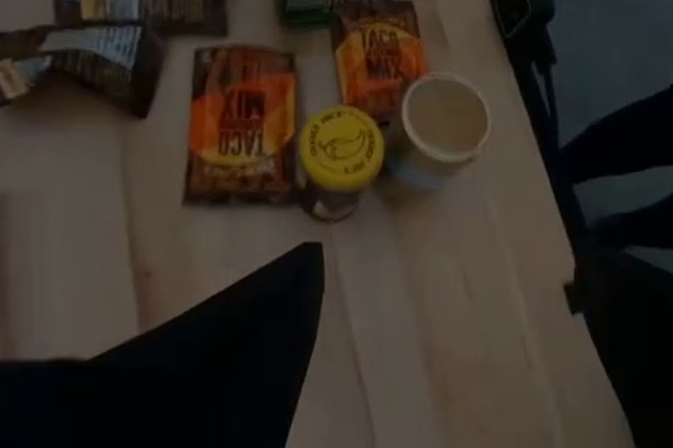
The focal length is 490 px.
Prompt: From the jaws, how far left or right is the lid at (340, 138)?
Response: 5.0 cm to the left

